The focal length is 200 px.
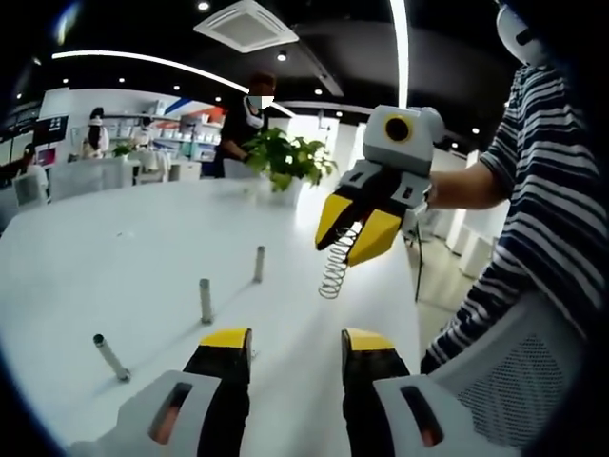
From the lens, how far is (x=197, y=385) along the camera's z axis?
0.05 m

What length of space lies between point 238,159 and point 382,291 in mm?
1327

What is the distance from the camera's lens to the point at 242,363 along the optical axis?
0.235 feet

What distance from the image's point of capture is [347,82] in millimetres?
3358

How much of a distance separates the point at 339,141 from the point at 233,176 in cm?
431.9

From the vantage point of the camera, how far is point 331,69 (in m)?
2.98

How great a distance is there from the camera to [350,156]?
4.83 meters

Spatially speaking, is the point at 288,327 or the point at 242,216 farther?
the point at 242,216

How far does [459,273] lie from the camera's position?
2689mm

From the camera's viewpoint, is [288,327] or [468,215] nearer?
[288,327]

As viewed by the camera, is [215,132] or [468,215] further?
[215,132]

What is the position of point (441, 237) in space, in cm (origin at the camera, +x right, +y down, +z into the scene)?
(364.6, 1.4, 435.0)

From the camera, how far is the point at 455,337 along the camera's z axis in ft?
0.58

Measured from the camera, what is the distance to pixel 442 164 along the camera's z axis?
4054 millimetres

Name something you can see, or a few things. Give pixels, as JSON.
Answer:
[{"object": "spring", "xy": [334, 271]}]

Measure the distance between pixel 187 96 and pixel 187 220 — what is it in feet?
18.07

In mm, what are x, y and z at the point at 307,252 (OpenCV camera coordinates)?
(15, 35, 445)

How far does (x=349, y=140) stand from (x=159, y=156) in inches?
173.36
